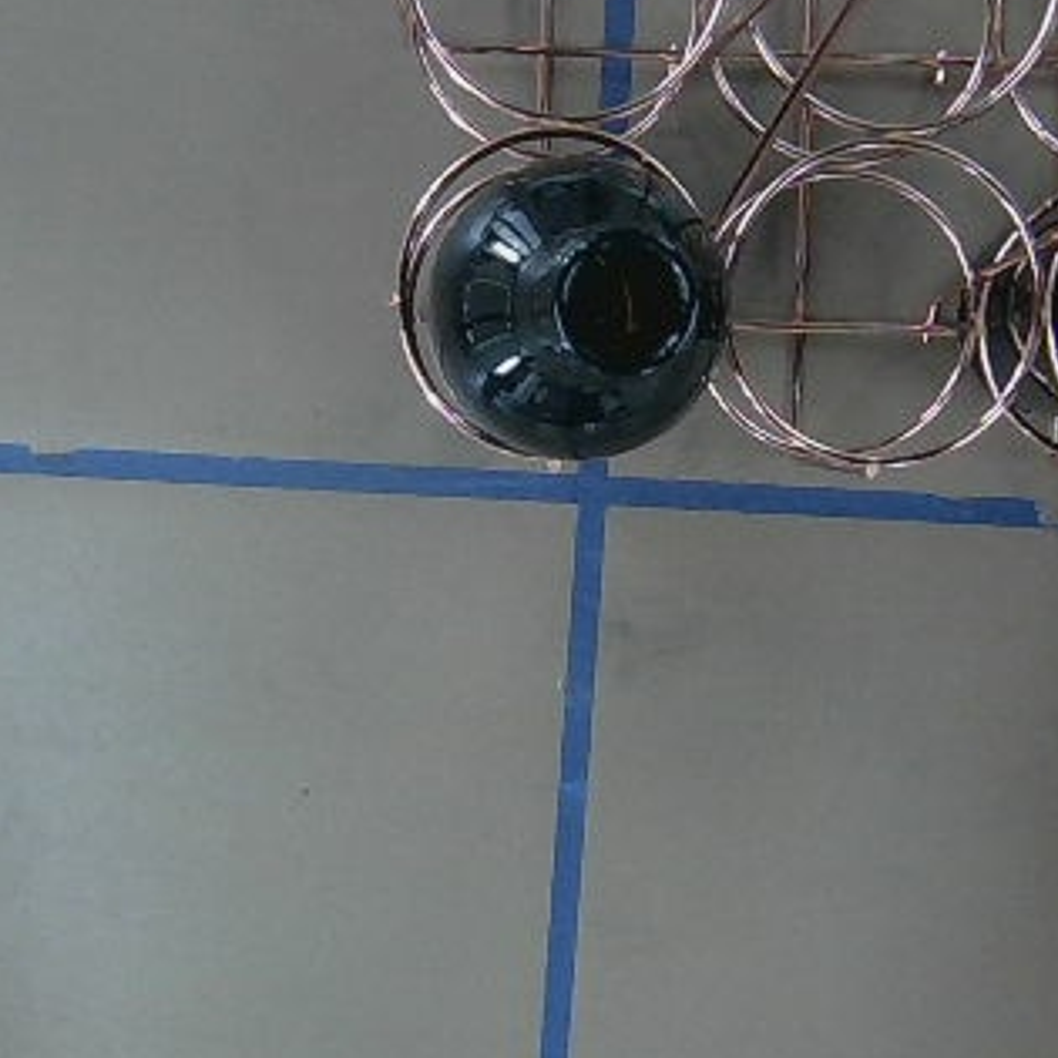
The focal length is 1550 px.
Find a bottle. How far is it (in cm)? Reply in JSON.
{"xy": [576, 273], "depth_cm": 26.7}
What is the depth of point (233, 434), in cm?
51.8
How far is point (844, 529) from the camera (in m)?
0.526
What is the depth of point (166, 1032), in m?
0.539
